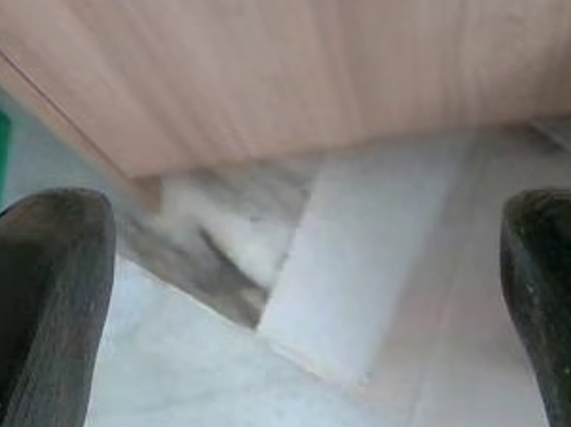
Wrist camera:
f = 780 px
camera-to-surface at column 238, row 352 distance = 67 cm
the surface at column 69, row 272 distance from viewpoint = 8 cm
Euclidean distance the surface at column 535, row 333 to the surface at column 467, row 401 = 56 cm
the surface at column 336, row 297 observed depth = 67 cm
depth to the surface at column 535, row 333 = 9 cm
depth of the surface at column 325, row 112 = 58 cm
